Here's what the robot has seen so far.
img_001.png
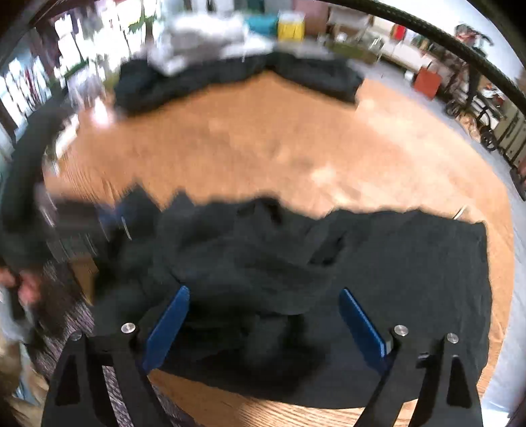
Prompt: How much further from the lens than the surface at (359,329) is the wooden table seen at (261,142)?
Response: Roughly 7.2 inches.

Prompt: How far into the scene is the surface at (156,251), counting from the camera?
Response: Roughly 5.9 inches.

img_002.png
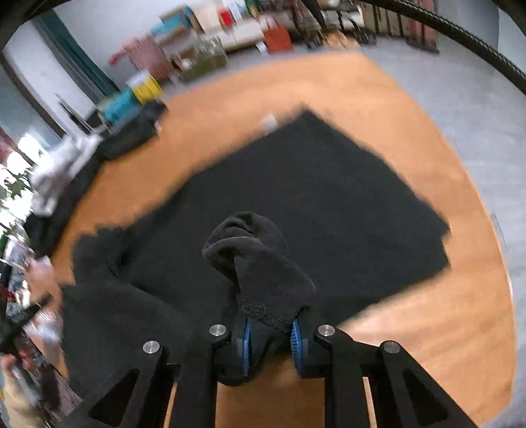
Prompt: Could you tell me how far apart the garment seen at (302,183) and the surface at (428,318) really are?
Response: Roughly 6.7 inches.

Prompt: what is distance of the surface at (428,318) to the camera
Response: Roughly 4.5 inches.

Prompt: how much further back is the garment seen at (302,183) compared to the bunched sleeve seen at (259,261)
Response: Roughly 3.9 inches.

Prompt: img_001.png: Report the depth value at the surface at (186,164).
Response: Roughly 9.3 inches.

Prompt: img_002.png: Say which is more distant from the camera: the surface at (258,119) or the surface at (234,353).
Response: The surface at (258,119).

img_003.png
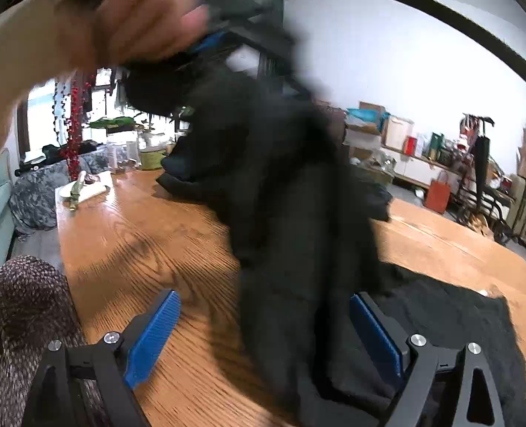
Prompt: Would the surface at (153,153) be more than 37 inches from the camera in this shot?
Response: No.

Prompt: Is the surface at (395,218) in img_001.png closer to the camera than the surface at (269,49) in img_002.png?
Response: Yes.

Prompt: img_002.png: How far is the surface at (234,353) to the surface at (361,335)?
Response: Roughly 4.3 inches.

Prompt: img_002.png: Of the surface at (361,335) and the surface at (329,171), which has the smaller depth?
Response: The surface at (361,335).

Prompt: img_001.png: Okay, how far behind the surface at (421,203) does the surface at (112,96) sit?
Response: Roughly 6.4 inches.

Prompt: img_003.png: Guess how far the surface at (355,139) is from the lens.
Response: Roughly 87.1 inches.

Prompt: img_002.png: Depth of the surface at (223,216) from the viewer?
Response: Roughly 8.4 inches.

